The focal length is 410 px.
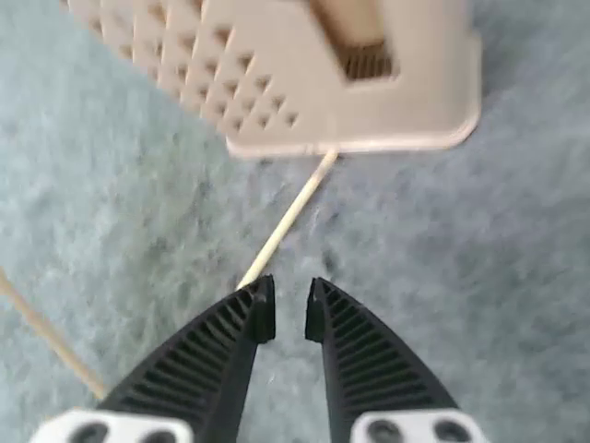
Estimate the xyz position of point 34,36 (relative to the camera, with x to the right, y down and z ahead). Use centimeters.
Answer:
(-26.1, -18.0, 40.0)

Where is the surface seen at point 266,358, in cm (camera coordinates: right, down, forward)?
(-1.9, 6.8, 20.8)

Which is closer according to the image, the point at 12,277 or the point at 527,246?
the point at 527,246

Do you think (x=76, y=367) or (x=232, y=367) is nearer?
(x=232, y=367)

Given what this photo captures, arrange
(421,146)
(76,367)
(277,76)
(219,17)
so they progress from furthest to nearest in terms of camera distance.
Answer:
(76,367), (421,146), (277,76), (219,17)

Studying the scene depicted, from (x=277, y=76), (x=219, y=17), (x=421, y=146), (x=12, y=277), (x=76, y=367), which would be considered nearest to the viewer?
(x=219, y=17)

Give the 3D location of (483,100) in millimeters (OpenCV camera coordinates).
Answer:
(91, -62, 212)

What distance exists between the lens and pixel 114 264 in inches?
10.46

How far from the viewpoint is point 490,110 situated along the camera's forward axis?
20.8cm

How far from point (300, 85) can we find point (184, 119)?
0.134 m

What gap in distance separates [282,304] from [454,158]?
0.113 meters

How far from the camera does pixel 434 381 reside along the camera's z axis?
3.53 inches

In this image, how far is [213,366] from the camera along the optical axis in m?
0.092

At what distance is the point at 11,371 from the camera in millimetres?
268

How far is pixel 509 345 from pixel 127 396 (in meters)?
0.151

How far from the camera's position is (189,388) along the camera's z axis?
0.281 feet

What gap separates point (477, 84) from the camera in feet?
0.692

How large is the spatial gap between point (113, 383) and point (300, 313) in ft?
0.389

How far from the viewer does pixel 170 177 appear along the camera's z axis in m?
0.273

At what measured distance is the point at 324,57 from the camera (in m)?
0.158

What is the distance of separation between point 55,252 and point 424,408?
282 millimetres

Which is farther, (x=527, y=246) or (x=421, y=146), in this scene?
(x=421, y=146)

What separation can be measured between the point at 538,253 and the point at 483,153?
5.4 cm
